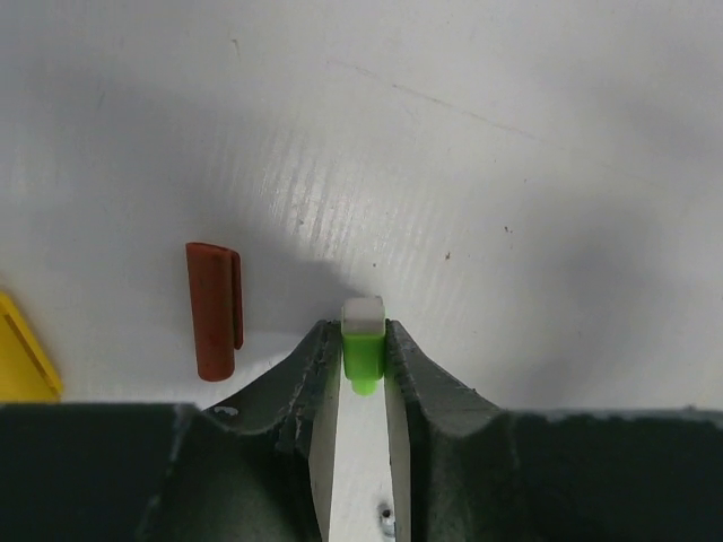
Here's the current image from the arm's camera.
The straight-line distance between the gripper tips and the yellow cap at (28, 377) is 9.4 cm.
